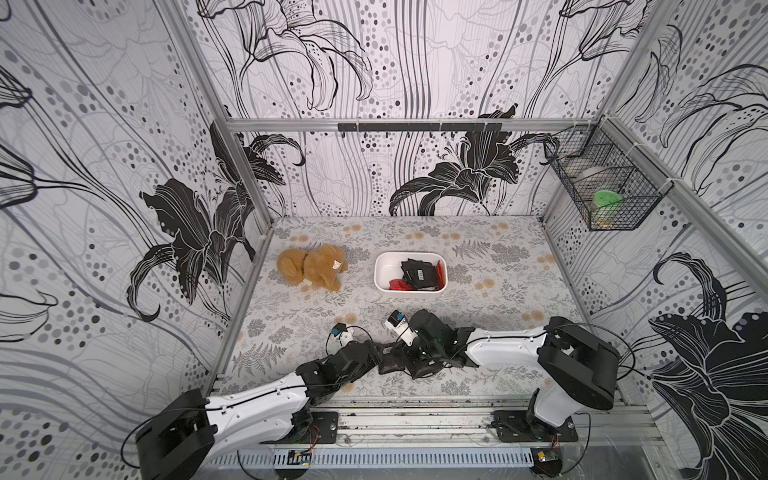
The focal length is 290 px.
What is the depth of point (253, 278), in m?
1.102
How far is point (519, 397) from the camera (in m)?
0.812
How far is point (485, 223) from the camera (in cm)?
122.4
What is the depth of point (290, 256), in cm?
98.4
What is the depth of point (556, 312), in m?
0.963
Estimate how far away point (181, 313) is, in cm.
78.0
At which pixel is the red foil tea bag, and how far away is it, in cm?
(394, 284), 100.2 cm
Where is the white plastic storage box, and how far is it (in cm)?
(387, 265), 106.7 cm
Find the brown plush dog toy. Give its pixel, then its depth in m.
(323, 267), 0.943 m
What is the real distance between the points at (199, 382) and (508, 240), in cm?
114.8
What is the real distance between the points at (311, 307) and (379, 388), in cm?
34.5
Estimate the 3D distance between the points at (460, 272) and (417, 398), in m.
0.451
